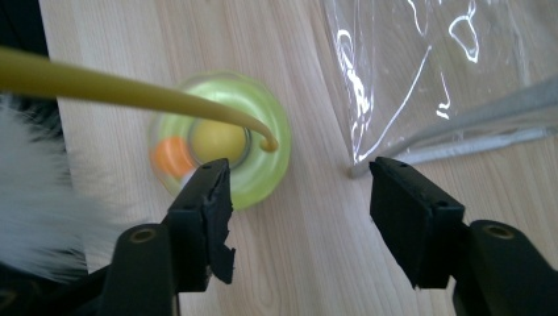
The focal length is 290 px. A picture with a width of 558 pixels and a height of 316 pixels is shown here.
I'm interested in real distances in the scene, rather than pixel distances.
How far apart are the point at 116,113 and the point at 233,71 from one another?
0.096 metres

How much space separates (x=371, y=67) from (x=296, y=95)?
0.074 m

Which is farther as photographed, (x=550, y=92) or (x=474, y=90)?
(x=474, y=90)

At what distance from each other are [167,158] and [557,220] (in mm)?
339

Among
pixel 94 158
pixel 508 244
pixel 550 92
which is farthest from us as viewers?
pixel 94 158

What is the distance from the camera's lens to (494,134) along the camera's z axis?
0.254 metres

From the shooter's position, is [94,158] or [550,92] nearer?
[550,92]

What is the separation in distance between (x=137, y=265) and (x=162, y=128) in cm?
13.2

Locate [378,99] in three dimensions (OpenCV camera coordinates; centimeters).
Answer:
(8.7, -5.1, 24.9)

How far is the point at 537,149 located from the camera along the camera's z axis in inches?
10.51

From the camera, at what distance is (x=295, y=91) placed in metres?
0.239

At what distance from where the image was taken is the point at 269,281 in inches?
8.56

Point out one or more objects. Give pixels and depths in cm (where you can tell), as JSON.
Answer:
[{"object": "round green toy", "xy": [224, 141], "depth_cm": 17.0}, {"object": "yellow curved stem", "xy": [132, 92]}, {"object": "clear plastic bag", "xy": [446, 73]}]

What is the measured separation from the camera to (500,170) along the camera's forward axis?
0.258 meters

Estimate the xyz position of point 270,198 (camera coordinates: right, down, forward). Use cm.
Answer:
(-0.6, 3.2, 22.5)

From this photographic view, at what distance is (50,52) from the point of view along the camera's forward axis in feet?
0.708

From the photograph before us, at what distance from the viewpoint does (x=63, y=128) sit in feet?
0.691

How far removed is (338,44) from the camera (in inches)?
9.84
